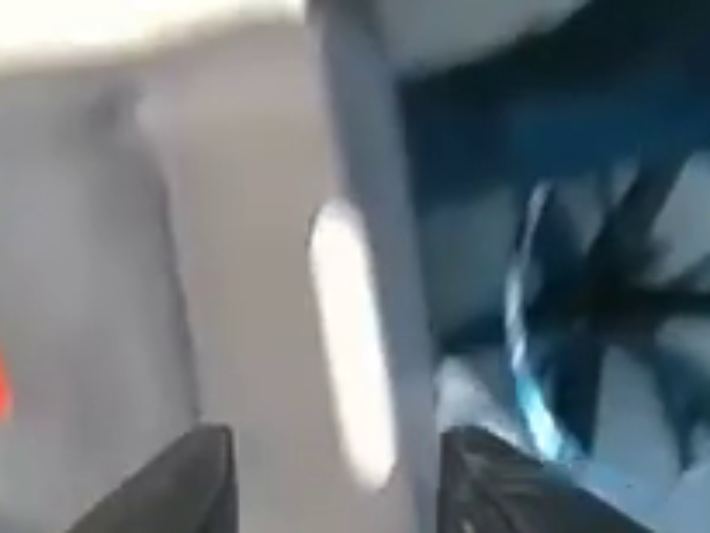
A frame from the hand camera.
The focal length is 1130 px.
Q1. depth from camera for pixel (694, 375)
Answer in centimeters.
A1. ~144.9cm.

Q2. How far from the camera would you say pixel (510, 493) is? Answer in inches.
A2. ~3.5in.

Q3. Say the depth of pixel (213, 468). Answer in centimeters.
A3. ~9.3cm.

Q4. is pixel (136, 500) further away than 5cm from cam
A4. Yes.

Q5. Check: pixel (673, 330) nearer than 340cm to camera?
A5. Yes.

